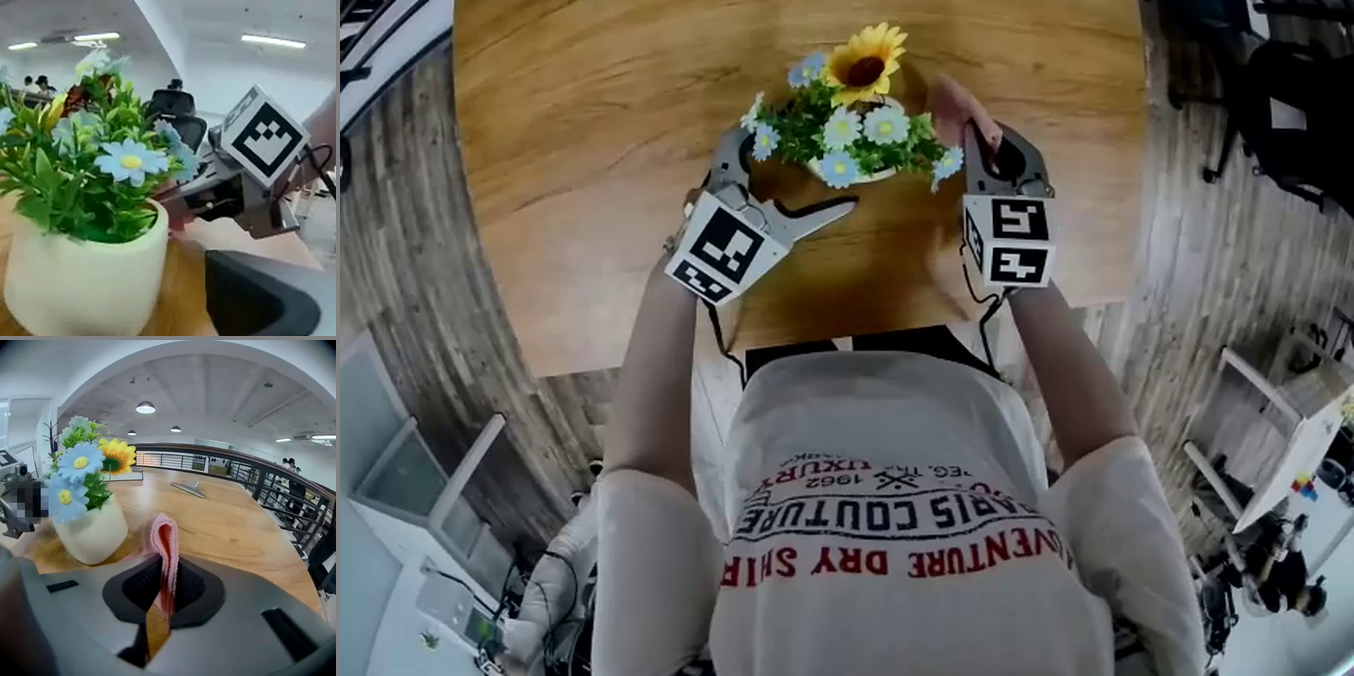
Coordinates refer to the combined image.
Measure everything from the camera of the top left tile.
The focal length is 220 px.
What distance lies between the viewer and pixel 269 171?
20.6 centimetres

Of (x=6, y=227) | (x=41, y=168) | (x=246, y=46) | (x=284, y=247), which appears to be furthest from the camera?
(x=246, y=46)

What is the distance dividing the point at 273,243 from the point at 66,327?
1.086 ft

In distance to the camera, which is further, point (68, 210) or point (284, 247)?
point (284, 247)

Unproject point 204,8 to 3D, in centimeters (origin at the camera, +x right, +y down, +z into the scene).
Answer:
(82.0, -287.8, 347.9)

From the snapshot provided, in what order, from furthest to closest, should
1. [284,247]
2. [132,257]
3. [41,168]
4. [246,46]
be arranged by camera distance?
[246,46] > [284,247] > [132,257] > [41,168]

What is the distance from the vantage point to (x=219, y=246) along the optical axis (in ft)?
0.988

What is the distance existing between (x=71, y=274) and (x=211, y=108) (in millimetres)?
5177

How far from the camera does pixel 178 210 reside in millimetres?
259

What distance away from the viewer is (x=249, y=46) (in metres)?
4.572

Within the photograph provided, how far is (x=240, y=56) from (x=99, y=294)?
5507 millimetres

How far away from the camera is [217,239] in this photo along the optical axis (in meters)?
0.324

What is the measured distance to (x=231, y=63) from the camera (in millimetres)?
4728

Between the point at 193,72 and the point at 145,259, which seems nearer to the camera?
the point at 145,259

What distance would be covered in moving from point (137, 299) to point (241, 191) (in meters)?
0.152

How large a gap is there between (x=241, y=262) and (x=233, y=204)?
15.7 cm

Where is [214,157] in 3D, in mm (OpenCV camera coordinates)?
(55, -12, 262)

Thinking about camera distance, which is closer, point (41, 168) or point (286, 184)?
point (41, 168)

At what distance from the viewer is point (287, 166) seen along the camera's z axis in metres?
0.214

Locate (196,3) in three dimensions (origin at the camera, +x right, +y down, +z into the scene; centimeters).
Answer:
(65.5, -289.7, 336.9)

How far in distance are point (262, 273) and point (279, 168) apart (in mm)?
146

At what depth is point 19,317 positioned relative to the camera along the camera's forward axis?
4.05 inches

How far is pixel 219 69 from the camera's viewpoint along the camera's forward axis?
188.63 inches
